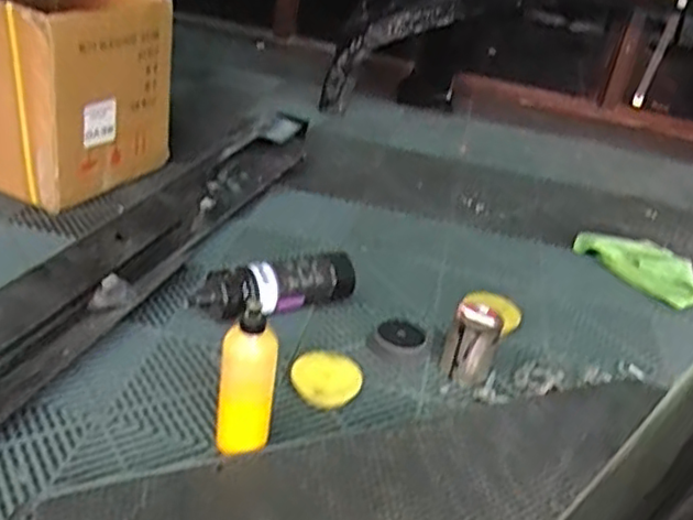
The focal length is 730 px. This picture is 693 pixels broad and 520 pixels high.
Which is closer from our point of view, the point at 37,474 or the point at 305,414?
the point at 37,474

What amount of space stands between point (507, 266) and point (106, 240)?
743 millimetres

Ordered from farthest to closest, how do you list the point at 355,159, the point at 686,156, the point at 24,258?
the point at 686,156 > the point at 355,159 > the point at 24,258

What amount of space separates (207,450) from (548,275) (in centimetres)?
76.4

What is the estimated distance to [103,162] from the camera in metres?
1.480

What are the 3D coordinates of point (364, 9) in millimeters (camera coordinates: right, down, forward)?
(53, -727, 2123)

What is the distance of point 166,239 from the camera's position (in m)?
1.279

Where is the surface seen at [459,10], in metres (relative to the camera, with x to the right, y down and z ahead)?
(0.282, -0.623, 1.825)

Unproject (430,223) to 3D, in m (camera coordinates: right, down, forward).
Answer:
(0.181, -0.079, 1.573)

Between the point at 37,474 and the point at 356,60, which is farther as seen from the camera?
the point at 356,60

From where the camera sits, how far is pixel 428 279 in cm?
133.7

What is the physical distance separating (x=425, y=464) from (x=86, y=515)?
0.403 m

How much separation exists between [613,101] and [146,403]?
6.506 ft

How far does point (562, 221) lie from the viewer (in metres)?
1.605

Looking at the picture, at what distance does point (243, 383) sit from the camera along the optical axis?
0.858 meters

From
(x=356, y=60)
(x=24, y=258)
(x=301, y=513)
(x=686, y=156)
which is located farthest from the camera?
(x=686, y=156)

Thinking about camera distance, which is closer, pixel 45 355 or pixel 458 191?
pixel 45 355

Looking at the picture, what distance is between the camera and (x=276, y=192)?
1575 mm

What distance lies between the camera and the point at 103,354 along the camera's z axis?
103.2 cm

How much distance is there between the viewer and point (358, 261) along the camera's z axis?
1.364m

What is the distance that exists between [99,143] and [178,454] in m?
0.772

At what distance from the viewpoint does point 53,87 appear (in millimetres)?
1264

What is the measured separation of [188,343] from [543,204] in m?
0.928
